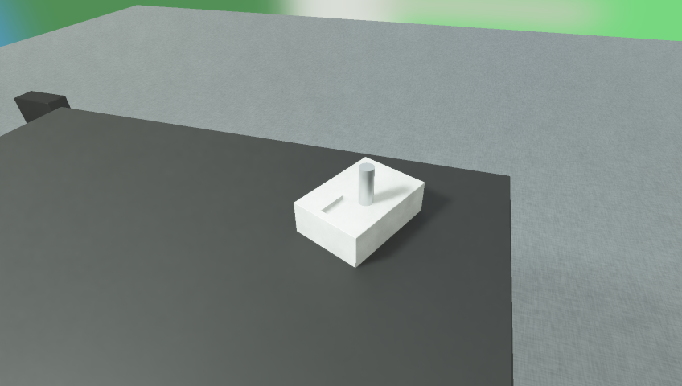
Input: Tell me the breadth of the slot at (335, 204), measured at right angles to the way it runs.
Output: 1.1 cm
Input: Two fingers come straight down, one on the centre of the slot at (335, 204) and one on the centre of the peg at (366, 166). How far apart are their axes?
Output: 3.7 cm
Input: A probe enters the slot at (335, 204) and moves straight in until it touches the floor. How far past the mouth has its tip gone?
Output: 0.6 cm
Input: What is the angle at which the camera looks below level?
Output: 36 deg
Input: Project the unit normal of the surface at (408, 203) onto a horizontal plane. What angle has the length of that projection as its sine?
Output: 90 deg
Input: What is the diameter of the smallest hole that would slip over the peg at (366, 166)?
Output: 1.9 cm
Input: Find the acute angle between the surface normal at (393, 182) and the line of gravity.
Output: 0 deg
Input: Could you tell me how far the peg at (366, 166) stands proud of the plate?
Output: 5.0 cm
